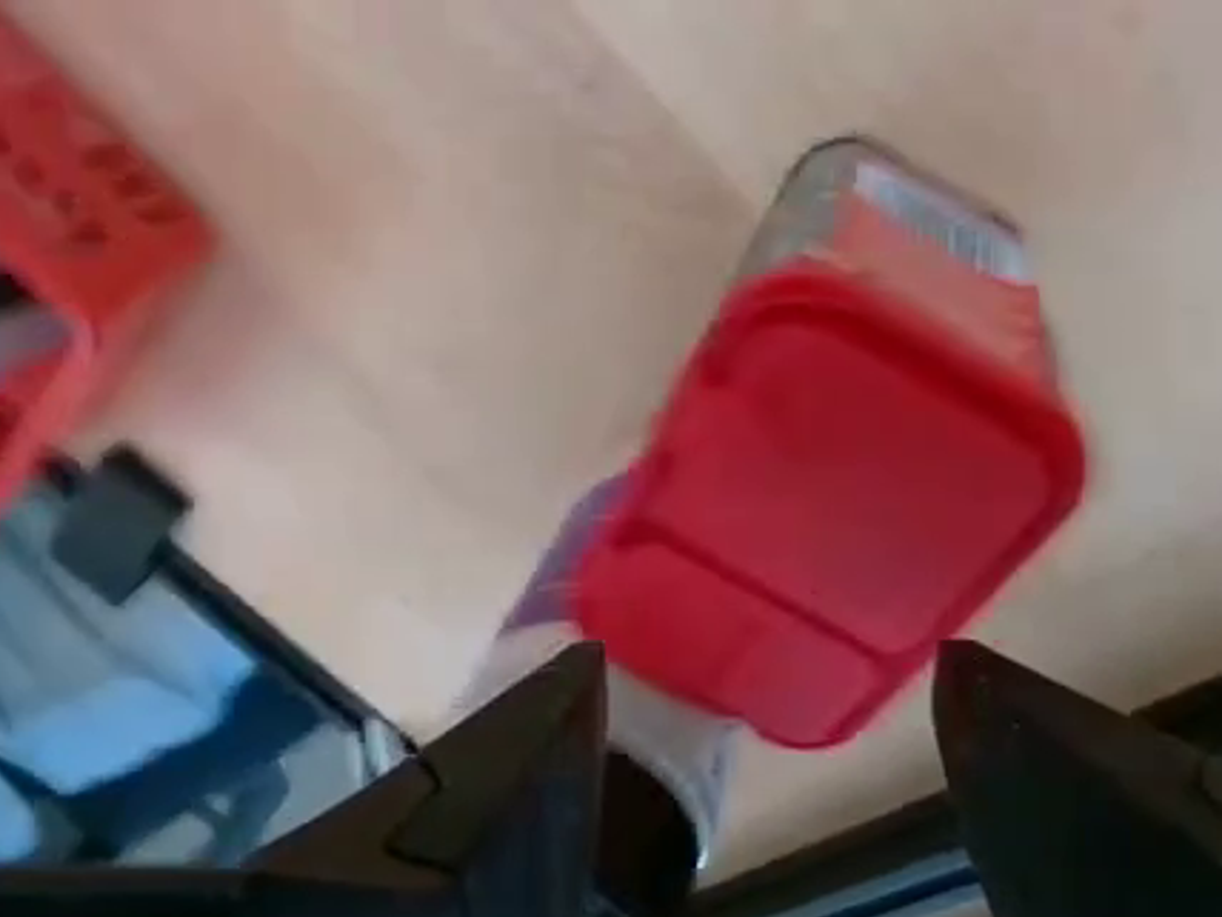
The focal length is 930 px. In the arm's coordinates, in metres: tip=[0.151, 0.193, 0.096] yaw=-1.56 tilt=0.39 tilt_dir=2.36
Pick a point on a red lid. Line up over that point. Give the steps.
Red lid: at (843, 487)
Going straight down, the gripper lands at: (790, 604)
Error right in the picture ≈ 0.005 m
Error up in the picture ≈ 0.018 m
Picture right, in the arm's axes = (cos(yaw), sin(yaw)) = (cos(-1.56), sin(-1.56)) = (0.011, -1.000)
Picture up, in the arm's axes = (-sin(yaw), cos(yaw)) = (1.000, 0.011)
Move = error right · picture right + error up · picture up = 0.005 · (0.011, -1.000) + 0.018 · (1.000, 0.011) = (0.018, -0.005) m
Target = tip + move = (0.151, 0.193) + (0.018, -0.005) = (0.169, 0.188) m
Length of the move = √(0.018² + (-0.005)²) = 0.019 m
Lined up to begin with (within 0.02 m)? 0.019 < 0.02, so yes
